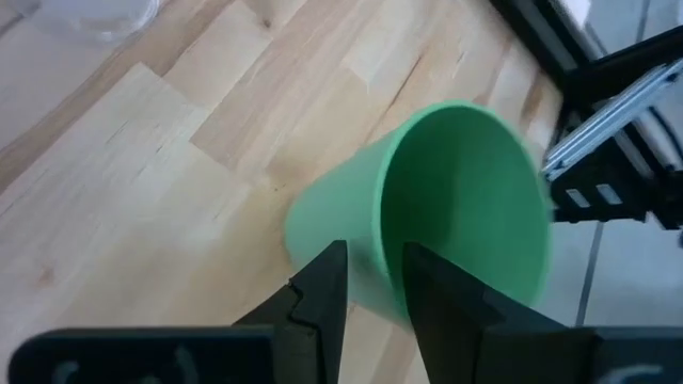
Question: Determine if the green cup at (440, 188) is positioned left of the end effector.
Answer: no

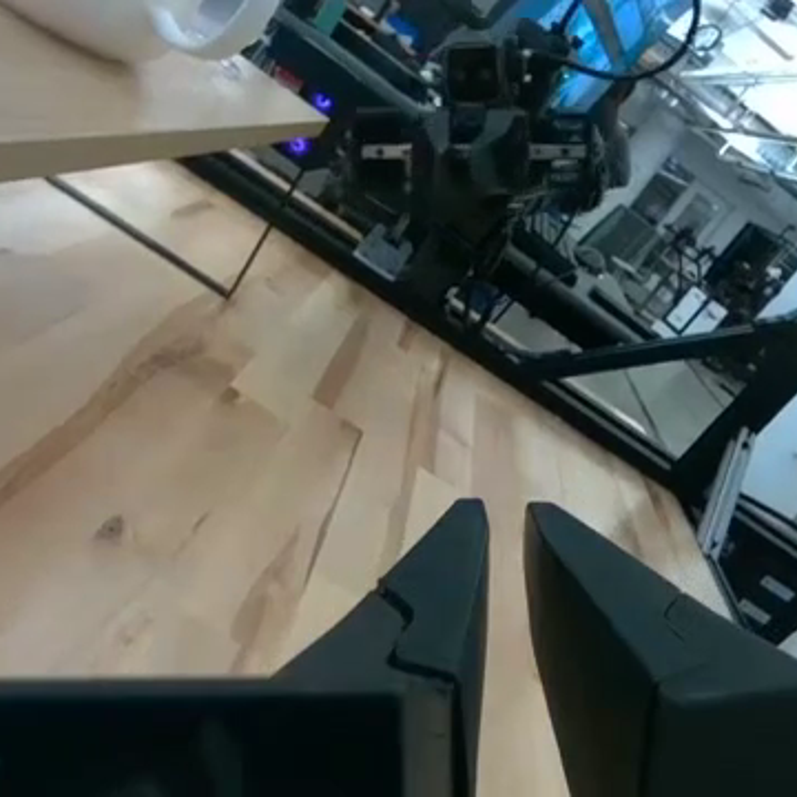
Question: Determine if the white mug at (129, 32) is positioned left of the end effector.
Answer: yes

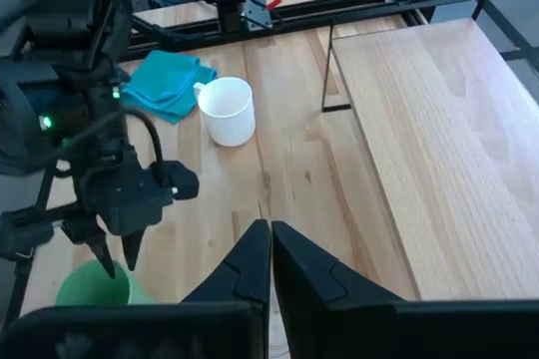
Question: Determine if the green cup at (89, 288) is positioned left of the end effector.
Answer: yes

